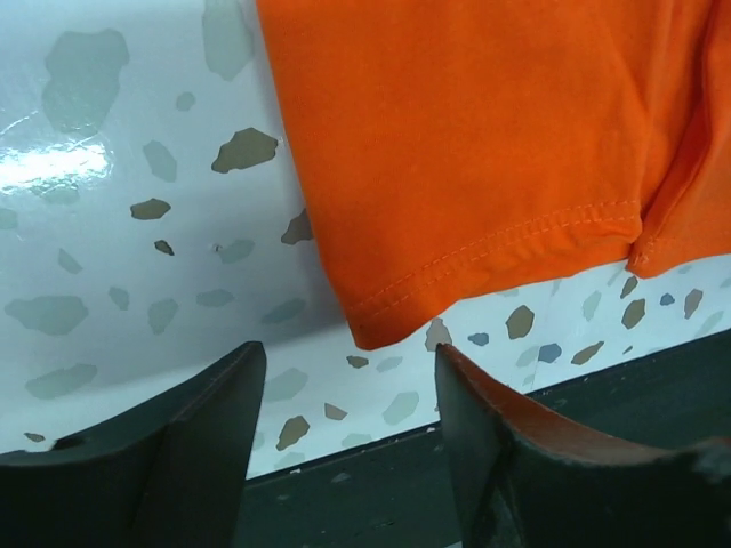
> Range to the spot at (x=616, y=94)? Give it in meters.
It's 0.146 m away.
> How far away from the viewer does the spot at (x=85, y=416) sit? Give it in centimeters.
Somewhere near 15.3 cm.
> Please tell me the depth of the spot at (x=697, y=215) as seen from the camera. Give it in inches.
Approximately 7.1 in.
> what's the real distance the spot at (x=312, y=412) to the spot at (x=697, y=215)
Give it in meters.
It comes to 0.178 m.
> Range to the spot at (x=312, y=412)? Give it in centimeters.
Maybe 18.7 cm.
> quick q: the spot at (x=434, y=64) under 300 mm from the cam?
Yes.
